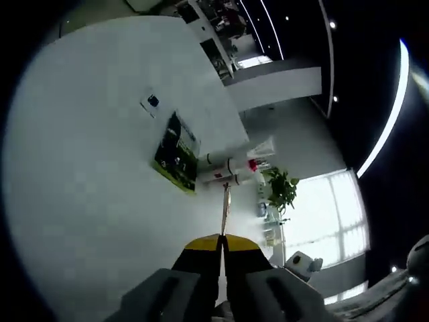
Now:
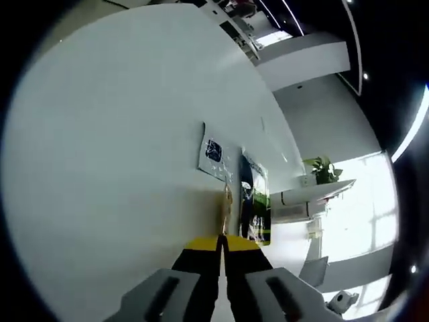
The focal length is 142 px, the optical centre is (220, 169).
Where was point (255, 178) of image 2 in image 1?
[183, 132]
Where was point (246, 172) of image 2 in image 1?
[175, 124]
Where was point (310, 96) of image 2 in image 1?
[279, 118]
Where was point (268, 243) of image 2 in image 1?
[193, 193]
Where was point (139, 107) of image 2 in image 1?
[120, 66]
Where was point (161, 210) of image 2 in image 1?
[111, 106]
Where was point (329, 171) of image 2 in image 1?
[286, 181]
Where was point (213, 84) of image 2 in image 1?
[169, 72]
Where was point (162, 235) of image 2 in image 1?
[105, 117]
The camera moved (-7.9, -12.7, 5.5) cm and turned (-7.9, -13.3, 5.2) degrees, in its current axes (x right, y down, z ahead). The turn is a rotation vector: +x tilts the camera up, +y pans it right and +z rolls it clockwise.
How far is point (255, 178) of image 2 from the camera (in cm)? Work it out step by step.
In image 1: (183, 132)
Lens distortion: small
Without the rotation = (183, 132) rotated by (7.9, 13.3, -5.2) degrees = (212, 114)
Disparity in y = 114 - 178 = -64 px
Pixels from centre = 114 - 169 = -55 px
Depth = (focal length × move down - pixels from centre × move ahead) / disparity = (142 × (-12.7) - (-55) × 5.5) / (-64) = (-1803.4 - (-302.5)) / (-64) = -1500.9 / (-64) = 23.5 cm
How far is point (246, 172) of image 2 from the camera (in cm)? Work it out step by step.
In image 1: (175, 124)
Lens distortion: small
Without the rotation = (175, 124) rotated by (7.9, 13.3, -5.2) degrees = (203, 107)
Disparity in y = 107 - 172 = -65 px
Pixels from centre = 107 - 169 = -62 px
Depth = (focal length × move down - pixels from centre × move ahead) / disparity = (142 × (-12.7) - (-62) × 5.5) / (-65) = (-1803.4 - (-341)) / (-65) = -1462.4 / (-65) = 22.5 cm
